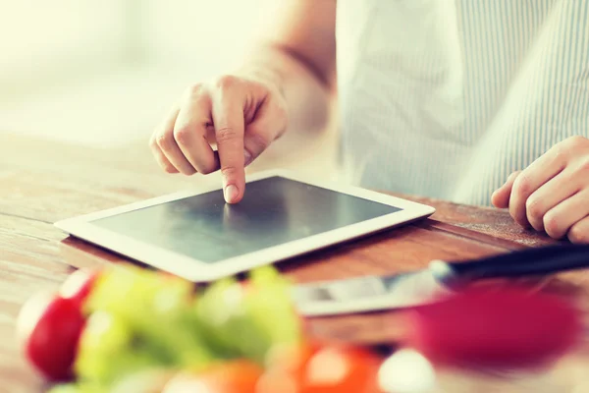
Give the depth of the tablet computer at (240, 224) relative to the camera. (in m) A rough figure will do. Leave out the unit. 0.91
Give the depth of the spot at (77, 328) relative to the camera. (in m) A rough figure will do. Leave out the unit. 0.72
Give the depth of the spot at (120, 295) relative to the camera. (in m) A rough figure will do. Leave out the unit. 0.67
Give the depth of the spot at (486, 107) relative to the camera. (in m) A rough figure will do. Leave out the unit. 1.25
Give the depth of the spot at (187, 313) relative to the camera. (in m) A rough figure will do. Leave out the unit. 0.67
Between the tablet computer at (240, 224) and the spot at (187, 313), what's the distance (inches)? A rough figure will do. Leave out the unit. 10
